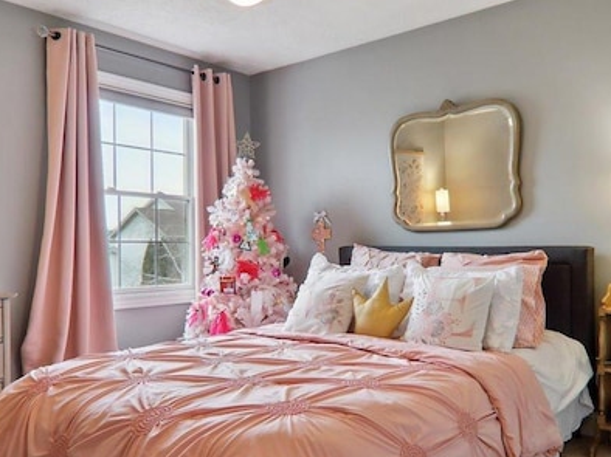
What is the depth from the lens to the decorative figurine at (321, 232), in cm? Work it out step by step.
Opposite edges: (325, 211), (319, 252)
Actual span across the view ≈ 33.1 cm
Span in pixels = √((325 - 319)² + (252 - 211)²) = 41 px
Focal length ≈ 550 px
Distance = focal length × actual span / span in pixels = 550 × 33.1 / 41 = 444.0 cm
